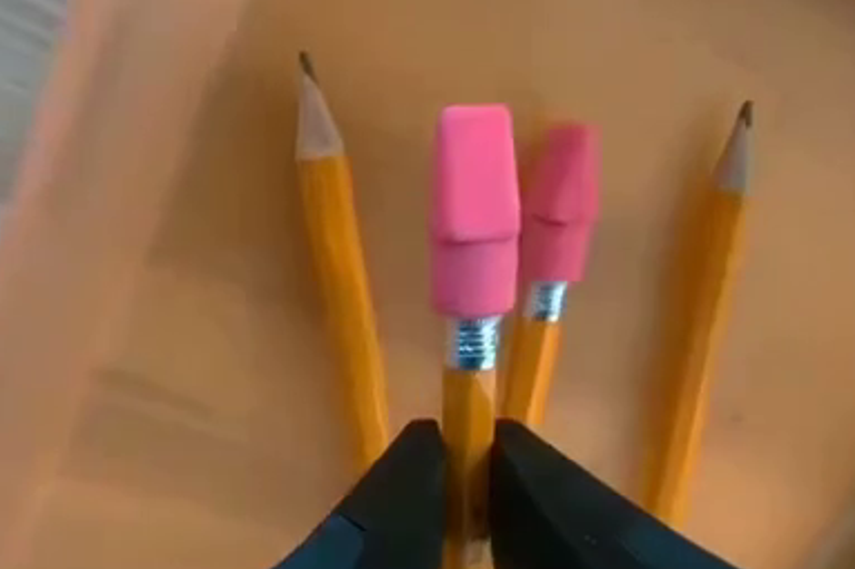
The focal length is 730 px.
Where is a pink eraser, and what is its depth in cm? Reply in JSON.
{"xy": [474, 226], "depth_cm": 8.6}
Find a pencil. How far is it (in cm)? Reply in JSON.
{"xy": [327, 181], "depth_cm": 11.4}
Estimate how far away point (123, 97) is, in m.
0.108
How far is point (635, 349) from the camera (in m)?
0.141
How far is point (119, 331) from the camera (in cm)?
12.2
